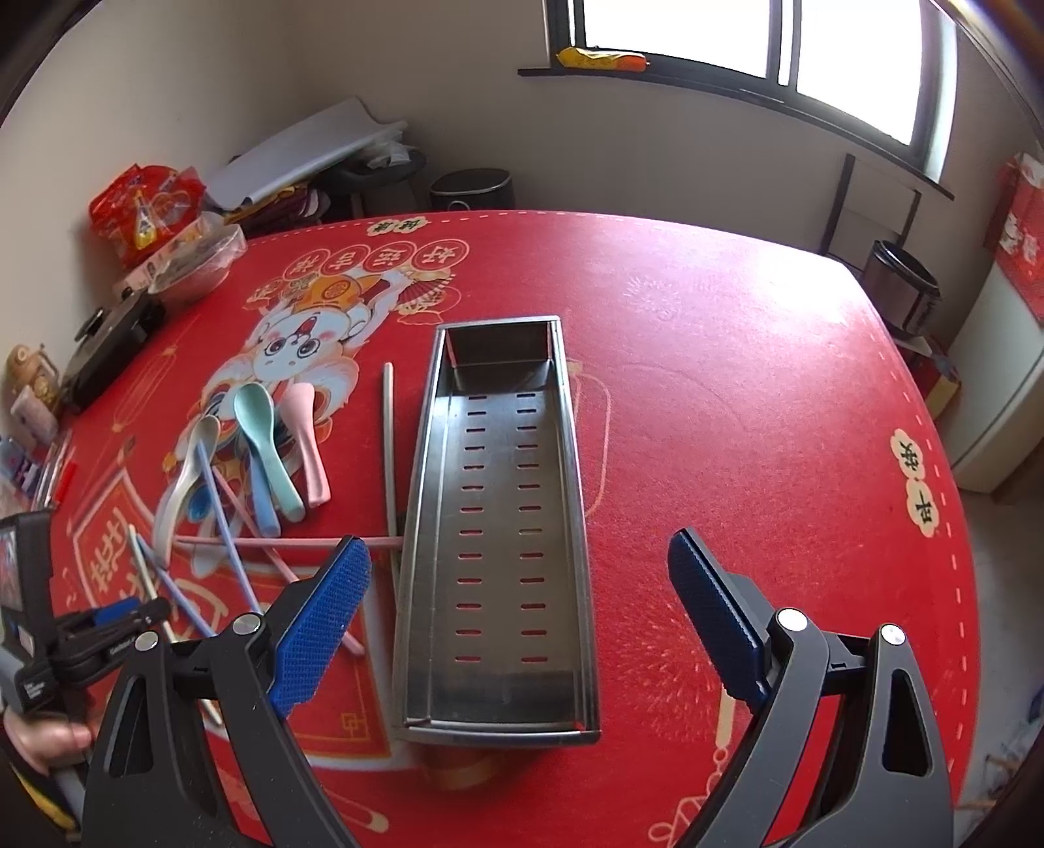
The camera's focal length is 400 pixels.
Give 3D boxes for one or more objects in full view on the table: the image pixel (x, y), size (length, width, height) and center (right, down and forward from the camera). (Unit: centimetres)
metal slotted tray: [494, 645]; [28.1, 9.5, 4.1]; [-1.4, 4.2, 23.8] cm
blue spoon: [269, 525]; [7.0, 1.9, 2.1]; [-19.2, 5.3, 25.6] cm
pink spoon: [295, 405]; [12.6, 3.4, 1.8]; [-17.0, 1.6, 28.4] cm

